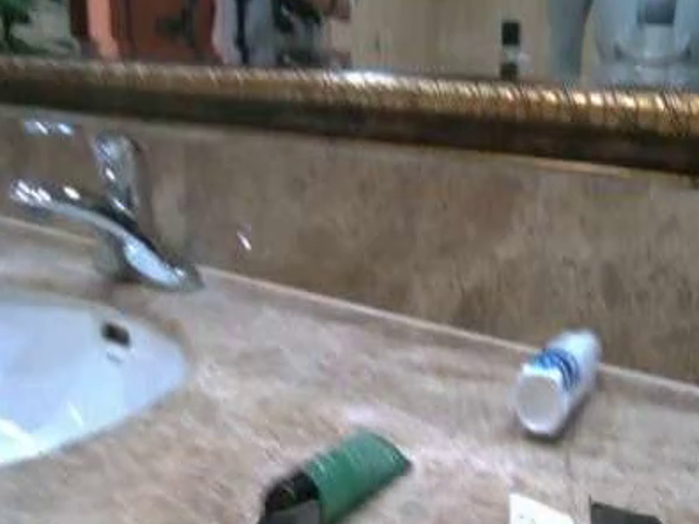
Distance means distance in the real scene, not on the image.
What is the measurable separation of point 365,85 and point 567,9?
2.378 feet

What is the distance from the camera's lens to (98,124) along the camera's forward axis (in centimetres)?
81.2

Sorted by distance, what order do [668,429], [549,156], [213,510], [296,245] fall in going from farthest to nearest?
1. [296,245]
2. [549,156]
3. [668,429]
4. [213,510]

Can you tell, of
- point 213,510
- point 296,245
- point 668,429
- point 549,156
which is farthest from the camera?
point 296,245

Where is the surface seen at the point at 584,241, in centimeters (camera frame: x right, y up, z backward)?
(20.4, 1.4, -47.8)

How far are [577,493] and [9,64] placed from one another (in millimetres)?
886

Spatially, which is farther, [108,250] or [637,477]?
[108,250]

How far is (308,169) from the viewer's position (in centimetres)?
63.0

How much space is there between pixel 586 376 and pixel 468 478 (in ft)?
0.42

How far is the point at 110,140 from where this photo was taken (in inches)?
25.42

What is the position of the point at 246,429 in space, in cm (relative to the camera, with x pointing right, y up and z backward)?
(-6.5, -8.2, -37.8)

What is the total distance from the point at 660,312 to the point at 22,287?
2.188ft

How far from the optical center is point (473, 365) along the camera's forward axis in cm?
47.7

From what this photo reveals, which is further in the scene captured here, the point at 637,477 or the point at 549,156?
the point at 549,156

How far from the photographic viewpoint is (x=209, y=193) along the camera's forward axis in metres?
0.71

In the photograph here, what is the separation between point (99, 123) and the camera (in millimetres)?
810

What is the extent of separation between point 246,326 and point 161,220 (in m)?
0.26

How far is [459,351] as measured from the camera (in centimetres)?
50.3

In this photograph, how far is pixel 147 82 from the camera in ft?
2.45

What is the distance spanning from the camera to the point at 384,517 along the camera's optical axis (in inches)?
11.61

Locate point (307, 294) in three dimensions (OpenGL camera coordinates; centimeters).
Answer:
(-4.4, -2.8, -64.2)

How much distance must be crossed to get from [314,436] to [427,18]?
219.4 cm

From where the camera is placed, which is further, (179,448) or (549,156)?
(549,156)
